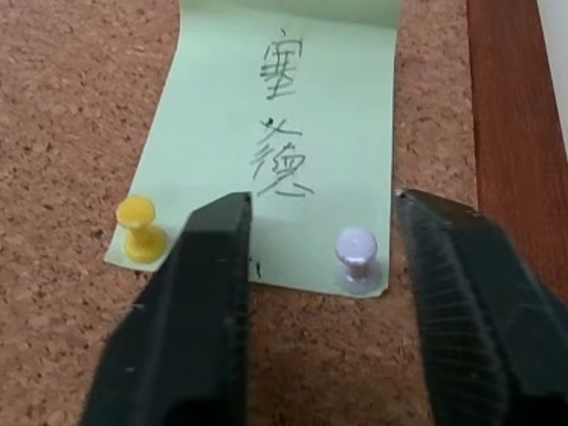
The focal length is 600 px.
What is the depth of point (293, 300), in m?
0.102
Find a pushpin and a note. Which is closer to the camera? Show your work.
Pushpin: pixel (144, 245), depth ≈ 10.6 cm
Note: pixel (277, 104), depth ≈ 13.1 cm
Compare the depths: 10.6 < 13.1
Closer to the camera: pushpin
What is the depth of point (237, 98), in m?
0.133
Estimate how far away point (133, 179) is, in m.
0.119
